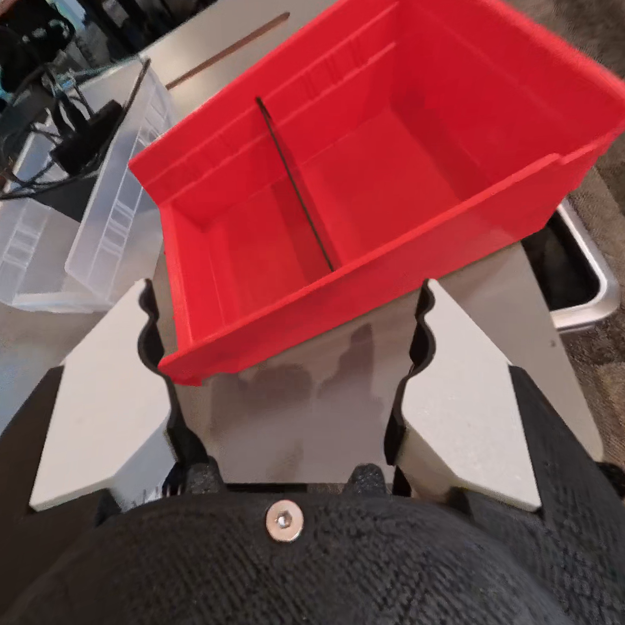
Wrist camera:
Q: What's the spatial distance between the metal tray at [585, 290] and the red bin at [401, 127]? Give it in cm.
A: 41.4 centimetres
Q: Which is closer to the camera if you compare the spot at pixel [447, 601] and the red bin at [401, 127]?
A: The spot at pixel [447, 601]
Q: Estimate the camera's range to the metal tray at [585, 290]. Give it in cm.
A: 51.4 centimetres
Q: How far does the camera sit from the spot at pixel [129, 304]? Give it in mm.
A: 104 millimetres
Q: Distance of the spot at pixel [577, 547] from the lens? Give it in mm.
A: 55 millimetres
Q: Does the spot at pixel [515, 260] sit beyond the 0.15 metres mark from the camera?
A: Yes
